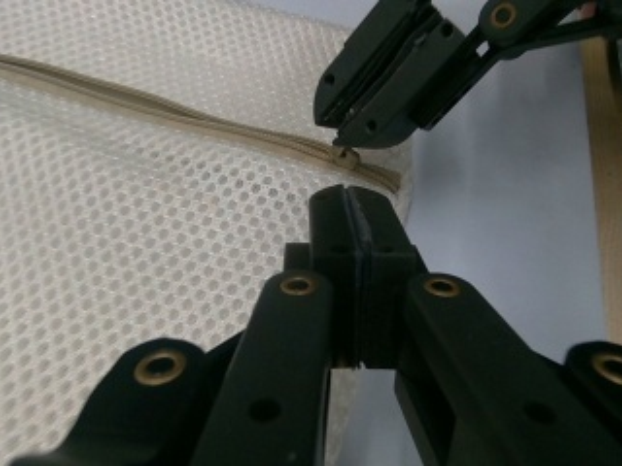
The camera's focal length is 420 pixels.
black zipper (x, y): no black zipper visible
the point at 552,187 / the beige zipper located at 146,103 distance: 5.5 inches
